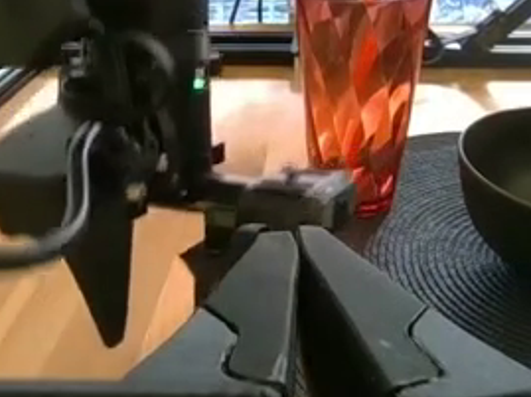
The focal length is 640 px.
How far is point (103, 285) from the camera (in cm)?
30.1
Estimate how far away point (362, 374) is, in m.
0.064
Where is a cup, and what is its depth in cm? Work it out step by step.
Location: (362, 34)
Edge pixels: (303, 78), (414, 100)
Size in pixels = sqrt((414 - 303)**2 + (100 - 78)**2) = 113 px
Actual size ~ 7.6 cm
Distance from the camera = focal length * actual size / size in pixels = 640 * 7.6 / 113 = 43.0 cm
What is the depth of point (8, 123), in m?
0.632
